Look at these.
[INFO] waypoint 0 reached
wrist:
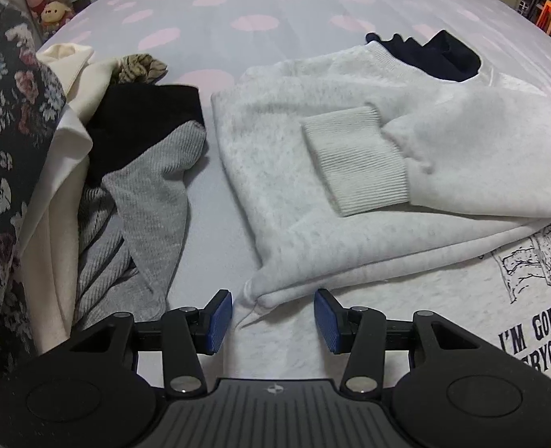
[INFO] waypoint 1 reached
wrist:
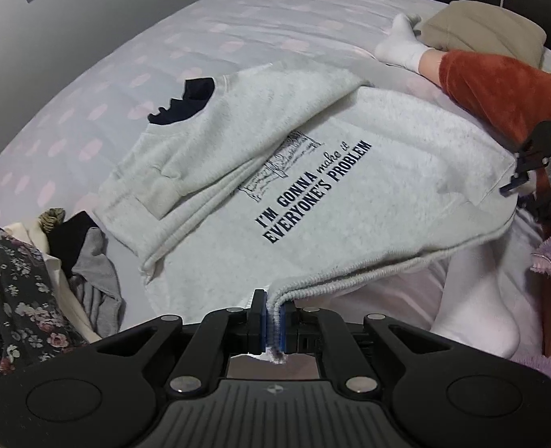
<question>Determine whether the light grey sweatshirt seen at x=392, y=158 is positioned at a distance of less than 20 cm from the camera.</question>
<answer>Nope</answer>
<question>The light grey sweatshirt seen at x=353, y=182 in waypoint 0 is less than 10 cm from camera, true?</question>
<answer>Nope</answer>
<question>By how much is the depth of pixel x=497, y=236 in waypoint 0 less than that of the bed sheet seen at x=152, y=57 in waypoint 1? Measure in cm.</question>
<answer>61.2 cm</answer>
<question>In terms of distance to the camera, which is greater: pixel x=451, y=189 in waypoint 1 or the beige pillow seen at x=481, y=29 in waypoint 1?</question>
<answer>The beige pillow seen at x=481, y=29 in waypoint 1</answer>
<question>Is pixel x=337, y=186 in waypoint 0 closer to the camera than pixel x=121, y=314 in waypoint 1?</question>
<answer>Yep</answer>
